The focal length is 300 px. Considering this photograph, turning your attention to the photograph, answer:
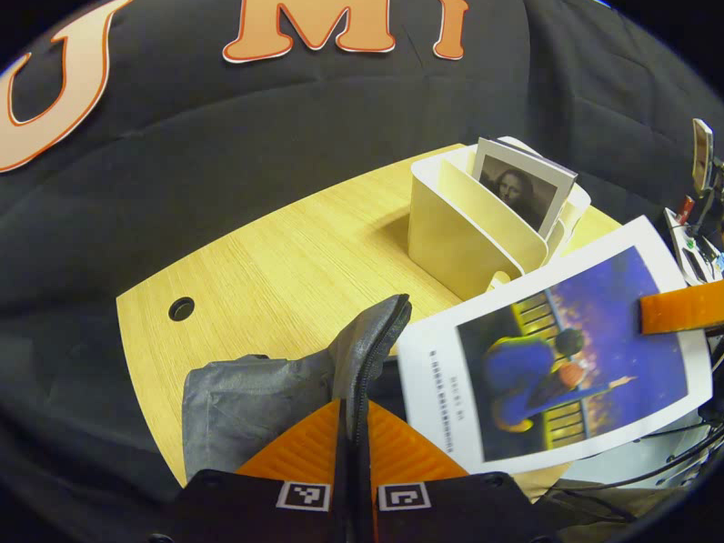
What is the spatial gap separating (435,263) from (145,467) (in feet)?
2.802

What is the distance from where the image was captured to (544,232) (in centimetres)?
39.8

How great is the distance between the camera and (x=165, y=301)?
0.466 meters

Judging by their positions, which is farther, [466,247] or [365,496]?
[466,247]

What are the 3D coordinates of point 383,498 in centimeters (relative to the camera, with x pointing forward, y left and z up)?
(5.7, -0.7, -7.1)

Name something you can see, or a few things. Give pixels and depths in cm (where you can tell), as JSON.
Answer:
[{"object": "wooden table", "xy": [276, 271], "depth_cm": 51.6}, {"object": "blue-covered book", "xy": [558, 361]}, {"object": "grey schoolbag", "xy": [241, 397], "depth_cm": 30.9}]

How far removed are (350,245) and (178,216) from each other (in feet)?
1.149

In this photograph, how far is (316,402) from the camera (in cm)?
31.5

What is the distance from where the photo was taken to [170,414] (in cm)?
31.3

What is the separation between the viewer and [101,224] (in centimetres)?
36.3

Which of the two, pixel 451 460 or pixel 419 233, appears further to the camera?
pixel 419 233

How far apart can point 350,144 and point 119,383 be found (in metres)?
0.843

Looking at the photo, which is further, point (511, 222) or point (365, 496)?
point (511, 222)

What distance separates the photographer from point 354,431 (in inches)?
4.08

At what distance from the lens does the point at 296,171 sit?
0.593 meters

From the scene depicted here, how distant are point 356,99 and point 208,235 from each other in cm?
46.6

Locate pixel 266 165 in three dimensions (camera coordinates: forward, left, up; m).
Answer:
(0.535, 0.190, 0.247)

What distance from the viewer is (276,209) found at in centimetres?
63.7
